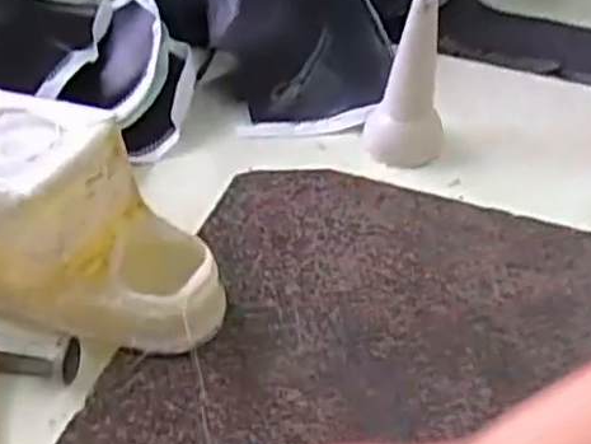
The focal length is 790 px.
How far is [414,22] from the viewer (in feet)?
2.143

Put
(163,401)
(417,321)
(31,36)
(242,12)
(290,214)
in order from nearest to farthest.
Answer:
(163,401)
(417,321)
(290,214)
(31,36)
(242,12)

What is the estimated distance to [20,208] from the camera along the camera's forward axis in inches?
18.31

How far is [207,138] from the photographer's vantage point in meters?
0.741

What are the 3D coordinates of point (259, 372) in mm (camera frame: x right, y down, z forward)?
(-24, 99, 518)

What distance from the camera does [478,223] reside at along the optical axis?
641mm

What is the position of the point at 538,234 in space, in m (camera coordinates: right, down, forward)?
(0.190, 0.010, 0.637)

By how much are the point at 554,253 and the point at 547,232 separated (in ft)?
0.091

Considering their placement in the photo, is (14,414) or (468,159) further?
(468,159)

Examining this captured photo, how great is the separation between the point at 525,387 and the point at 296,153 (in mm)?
308

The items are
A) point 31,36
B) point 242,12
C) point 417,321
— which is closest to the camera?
point 417,321

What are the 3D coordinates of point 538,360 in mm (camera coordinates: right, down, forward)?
(161, 93, 538)

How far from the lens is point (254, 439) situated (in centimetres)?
48.0

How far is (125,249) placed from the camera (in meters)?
0.515

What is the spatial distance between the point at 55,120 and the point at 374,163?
0.300 meters

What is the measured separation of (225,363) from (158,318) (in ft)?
0.184

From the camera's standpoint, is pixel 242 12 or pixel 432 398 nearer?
pixel 432 398

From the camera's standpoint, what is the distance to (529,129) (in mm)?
783

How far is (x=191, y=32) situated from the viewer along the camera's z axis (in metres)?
0.823

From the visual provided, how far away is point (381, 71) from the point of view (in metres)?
0.794

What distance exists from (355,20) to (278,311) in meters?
0.371

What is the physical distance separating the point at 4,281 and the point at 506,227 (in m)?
0.386

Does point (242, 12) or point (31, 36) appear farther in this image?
point (242, 12)
